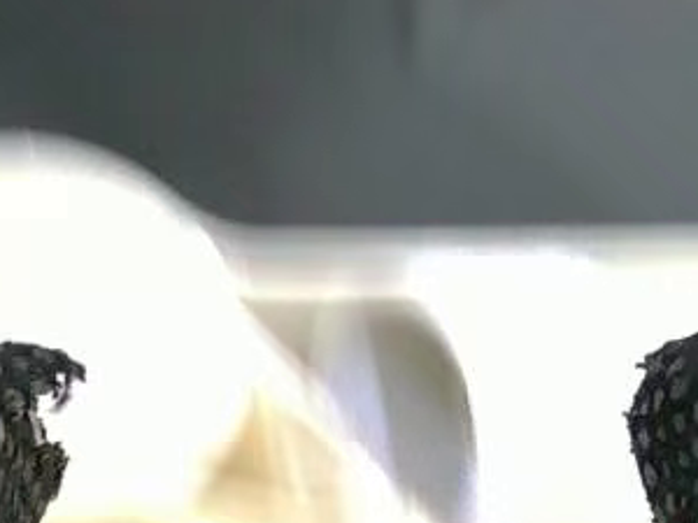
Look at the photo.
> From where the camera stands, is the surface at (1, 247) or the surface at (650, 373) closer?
the surface at (650, 373)
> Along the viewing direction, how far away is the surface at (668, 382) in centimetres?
9.5 centimeters
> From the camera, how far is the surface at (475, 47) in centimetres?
25.2 centimeters
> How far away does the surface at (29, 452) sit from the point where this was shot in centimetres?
8.7 centimeters
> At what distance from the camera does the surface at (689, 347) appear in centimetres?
9.6 centimeters
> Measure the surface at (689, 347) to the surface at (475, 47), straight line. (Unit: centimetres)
16.8 centimeters
